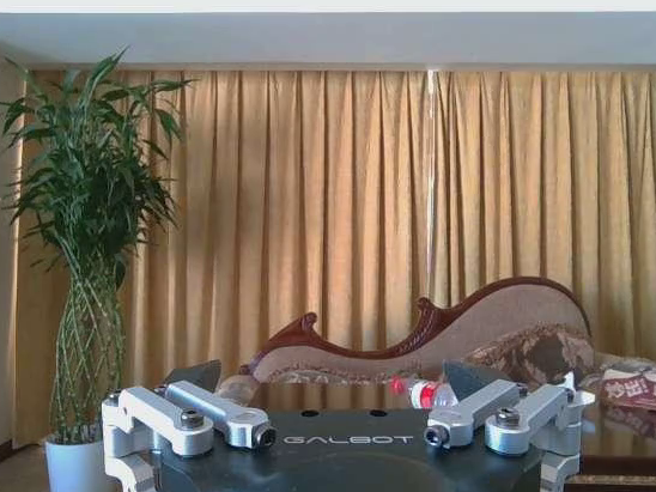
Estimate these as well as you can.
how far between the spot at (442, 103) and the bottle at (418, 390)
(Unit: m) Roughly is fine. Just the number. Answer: 2.4
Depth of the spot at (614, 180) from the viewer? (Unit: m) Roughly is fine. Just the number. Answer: 3.0
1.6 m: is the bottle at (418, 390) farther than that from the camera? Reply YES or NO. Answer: NO
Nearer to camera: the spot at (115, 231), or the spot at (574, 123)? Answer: spot at (115, 231)
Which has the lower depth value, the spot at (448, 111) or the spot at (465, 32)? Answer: spot at (465, 32)
